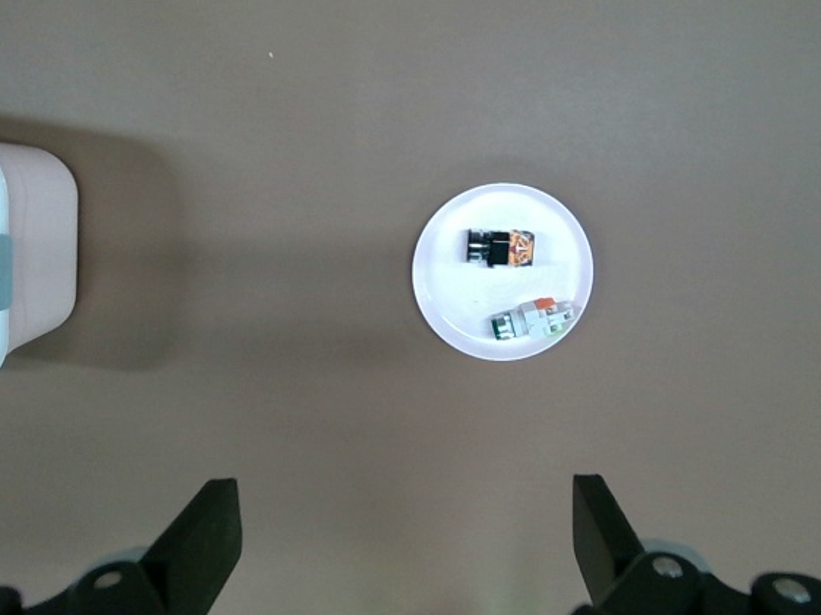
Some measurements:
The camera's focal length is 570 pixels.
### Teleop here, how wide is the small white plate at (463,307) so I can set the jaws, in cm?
Just about 18.7 centimetres.

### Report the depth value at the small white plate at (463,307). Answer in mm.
Roughly 602 millimetres from the viewpoint.

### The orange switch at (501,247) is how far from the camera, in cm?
Maybe 56.5 centimetres.

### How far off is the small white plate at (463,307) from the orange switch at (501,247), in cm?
Approximately 8.1 centimetres.

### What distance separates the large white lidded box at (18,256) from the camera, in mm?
Roughly 496 millimetres.

